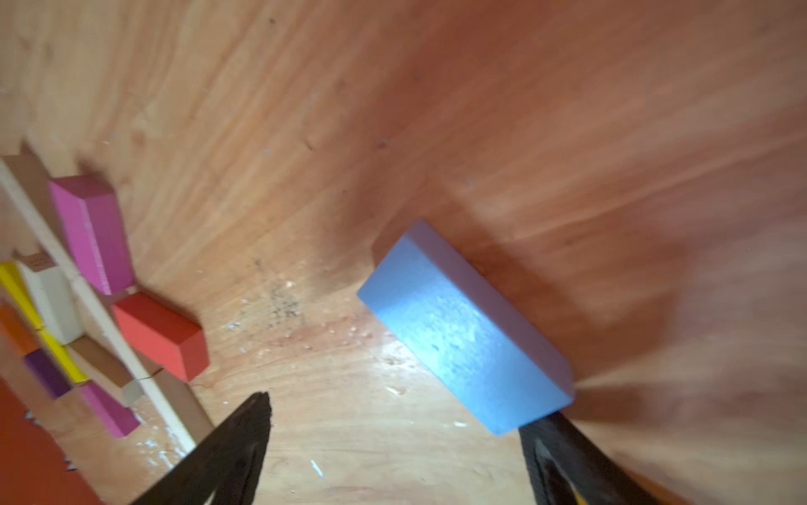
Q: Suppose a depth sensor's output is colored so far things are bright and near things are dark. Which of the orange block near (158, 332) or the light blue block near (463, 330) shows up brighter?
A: the orange block
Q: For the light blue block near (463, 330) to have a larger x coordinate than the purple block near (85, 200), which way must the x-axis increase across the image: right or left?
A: right
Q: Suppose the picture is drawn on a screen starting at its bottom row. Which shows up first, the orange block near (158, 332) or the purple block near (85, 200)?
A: the orange block
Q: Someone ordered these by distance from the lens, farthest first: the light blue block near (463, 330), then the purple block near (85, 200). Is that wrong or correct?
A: wrong
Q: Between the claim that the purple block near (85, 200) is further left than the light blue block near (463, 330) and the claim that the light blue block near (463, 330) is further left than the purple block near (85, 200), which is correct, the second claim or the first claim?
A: the first claim
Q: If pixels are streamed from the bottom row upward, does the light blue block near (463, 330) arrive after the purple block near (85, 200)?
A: no
